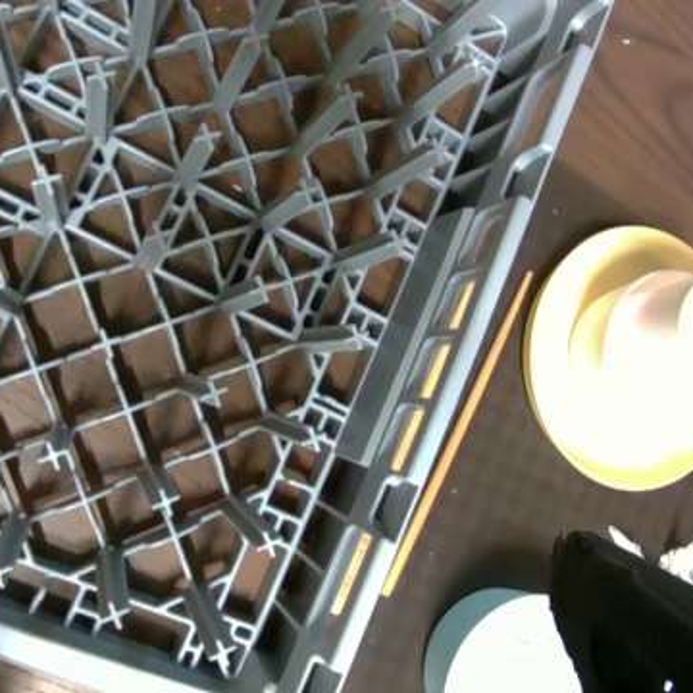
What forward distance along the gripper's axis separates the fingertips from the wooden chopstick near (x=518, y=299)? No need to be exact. Around 33 cm forward.
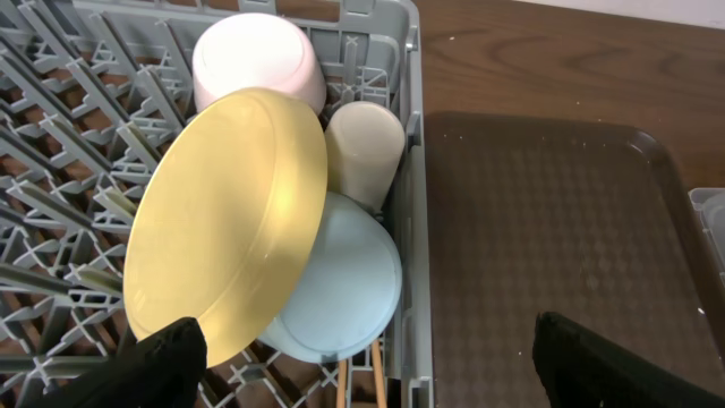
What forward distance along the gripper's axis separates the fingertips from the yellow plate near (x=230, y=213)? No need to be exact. Around 10 cm forward.
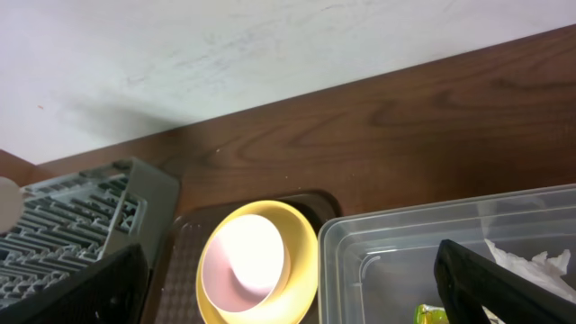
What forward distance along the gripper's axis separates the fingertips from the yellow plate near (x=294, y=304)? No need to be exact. Around 17 cm forward.
